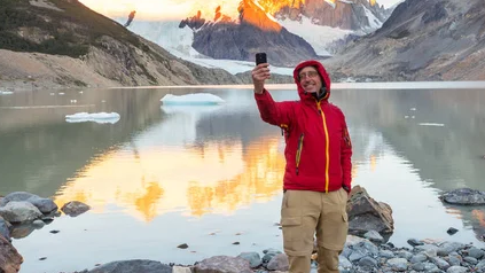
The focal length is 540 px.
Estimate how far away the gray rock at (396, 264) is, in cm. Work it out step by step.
Edges: (387, 263), (408, 264)
Physical size ≈ 32.7 cm
Size in pixels = √((408 - 387)² + (264 - 263)²) = 21 px
Depth = focal length · physical size / size in pixels = 540 · 32.7 / 21 = 840.9 cm
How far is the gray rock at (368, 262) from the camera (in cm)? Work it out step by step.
Edges: (356, 261), (377, 263)
Physical size ≈ 31.9 cm
Size in pixels = √((377 - 356)² + (263 - 261)²) = 21 px
Depth = focal length · physical size / size in pixels = 540 · 31.9 / 21 = 820.3 cm
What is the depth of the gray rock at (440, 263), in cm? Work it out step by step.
Edges: (433, 256), (447, 269)
Physical size ≈ 28.1 cm
Size in pixels = √((447 - 433)² + (269 - 256)²) = 19 px
Depth = focal length · physical size / size in pixels = 540 · 28.1 / 19 = 798.6 cm
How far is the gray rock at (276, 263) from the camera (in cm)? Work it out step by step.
Edges: (266, 266), (288, 265)
Physical size ≈ 34.6 cm
Size in pixels = √((288 - 266)² + (266 - 265)²) = 22 px
Depth = focal length · physical size / size in pixels = 540 · 34.6 / 22 = 849.3 cm
